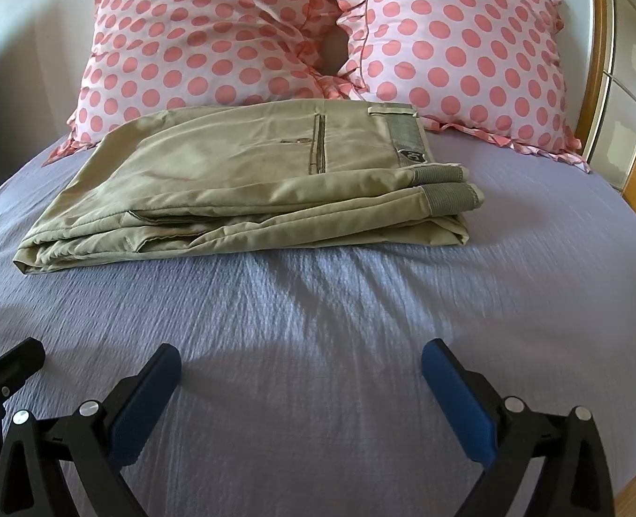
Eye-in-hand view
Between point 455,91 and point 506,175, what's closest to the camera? point 506,175
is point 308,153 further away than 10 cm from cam Yes
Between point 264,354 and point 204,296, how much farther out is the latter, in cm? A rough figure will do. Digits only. 2
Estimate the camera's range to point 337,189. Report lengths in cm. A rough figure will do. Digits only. 15
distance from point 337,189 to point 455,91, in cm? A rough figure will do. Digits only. 30
